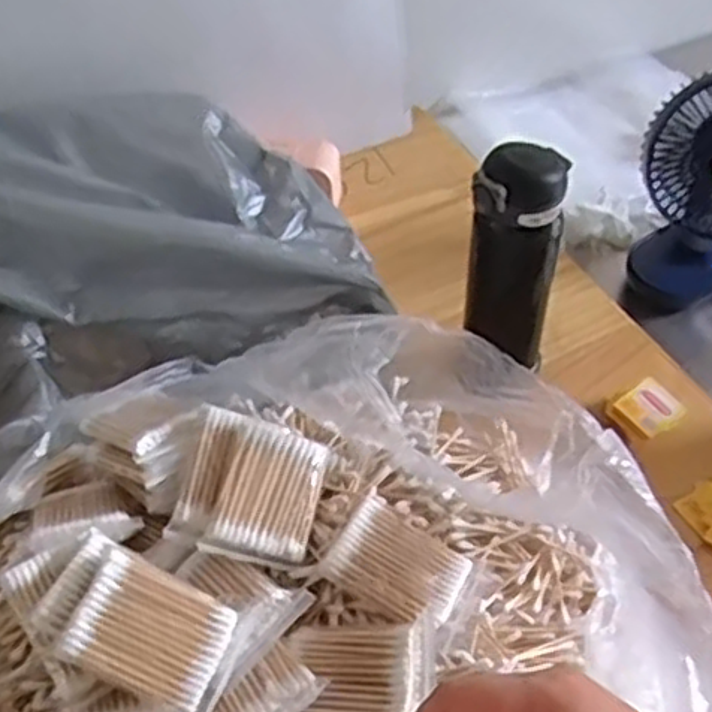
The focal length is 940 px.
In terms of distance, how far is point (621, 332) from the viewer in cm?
82.6

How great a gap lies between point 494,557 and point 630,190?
1.824 feet

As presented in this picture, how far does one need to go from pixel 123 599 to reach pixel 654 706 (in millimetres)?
275

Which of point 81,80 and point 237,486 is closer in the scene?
point 237,486

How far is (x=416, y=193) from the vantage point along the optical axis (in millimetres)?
997

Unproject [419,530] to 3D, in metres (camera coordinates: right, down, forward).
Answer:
(0.037, 0.100, 0.536)

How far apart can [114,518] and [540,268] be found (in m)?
0.34

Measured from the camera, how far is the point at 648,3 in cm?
188.3

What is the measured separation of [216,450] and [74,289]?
0.815 ft

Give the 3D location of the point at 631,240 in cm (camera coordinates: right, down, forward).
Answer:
(29.3, -12.3, 100.1)

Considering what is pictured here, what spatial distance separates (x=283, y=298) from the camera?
732 millimetres

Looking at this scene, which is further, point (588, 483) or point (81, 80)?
point (81, 80)

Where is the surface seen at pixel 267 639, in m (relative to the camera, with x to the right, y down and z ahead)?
(-0.047, 0.149, 0.488)

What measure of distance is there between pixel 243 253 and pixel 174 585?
317 millimetres

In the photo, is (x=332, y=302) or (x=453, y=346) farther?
(x=332, y=302)

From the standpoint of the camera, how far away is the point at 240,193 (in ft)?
2.52

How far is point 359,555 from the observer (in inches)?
20.29

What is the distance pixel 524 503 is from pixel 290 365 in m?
0.18

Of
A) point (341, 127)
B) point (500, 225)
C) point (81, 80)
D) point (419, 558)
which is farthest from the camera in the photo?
point (341, 127)

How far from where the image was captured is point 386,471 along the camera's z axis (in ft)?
1.89

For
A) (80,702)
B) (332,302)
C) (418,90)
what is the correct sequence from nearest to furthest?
1. (80,702)
2. (332,302)
3. (418,90)

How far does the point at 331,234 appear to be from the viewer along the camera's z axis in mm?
769

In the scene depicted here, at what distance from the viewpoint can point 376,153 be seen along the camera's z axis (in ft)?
3.26
